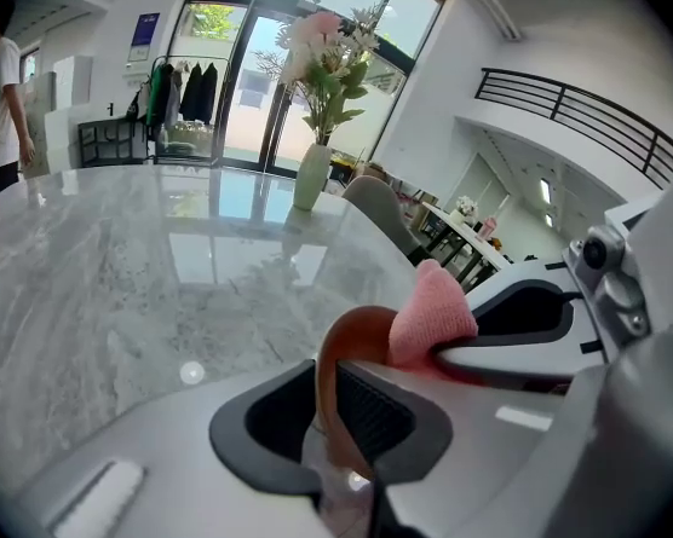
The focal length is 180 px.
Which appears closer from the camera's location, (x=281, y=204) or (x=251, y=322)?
(x=251, y=322)

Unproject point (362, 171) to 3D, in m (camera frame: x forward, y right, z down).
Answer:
(2.693, 0.419, -1.553)

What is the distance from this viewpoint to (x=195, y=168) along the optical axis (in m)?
2.176

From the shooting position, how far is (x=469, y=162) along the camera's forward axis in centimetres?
348.9

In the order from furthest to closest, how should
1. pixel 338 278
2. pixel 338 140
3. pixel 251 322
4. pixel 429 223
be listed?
pixel 429 223 → pixel 338 140 → pixel 338 278 → pixel 251 322

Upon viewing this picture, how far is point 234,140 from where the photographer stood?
2.210 m

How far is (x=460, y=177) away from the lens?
12.235 feet

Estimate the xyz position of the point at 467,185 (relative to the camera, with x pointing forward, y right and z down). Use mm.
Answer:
(3987, 3429, -2177)

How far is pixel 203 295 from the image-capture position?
0.145m

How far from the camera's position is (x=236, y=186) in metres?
0.346

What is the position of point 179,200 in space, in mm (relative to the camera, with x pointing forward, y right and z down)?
(237, -260, -117)

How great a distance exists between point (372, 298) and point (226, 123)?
3185 mm

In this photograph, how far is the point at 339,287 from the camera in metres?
0.222

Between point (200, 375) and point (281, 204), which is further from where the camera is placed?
point (281, 204)

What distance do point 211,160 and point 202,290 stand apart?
318.6 centimetres

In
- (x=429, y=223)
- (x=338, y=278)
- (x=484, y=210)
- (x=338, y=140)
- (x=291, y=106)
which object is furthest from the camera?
(x=484, y=210)

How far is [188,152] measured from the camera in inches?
83.31

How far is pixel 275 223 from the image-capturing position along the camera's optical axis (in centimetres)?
28.2

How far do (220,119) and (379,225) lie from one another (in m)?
2.762

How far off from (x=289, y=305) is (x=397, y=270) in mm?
207

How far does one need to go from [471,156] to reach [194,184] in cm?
526.8

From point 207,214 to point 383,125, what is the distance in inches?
143.90

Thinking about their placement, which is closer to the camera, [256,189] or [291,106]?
[256,189]
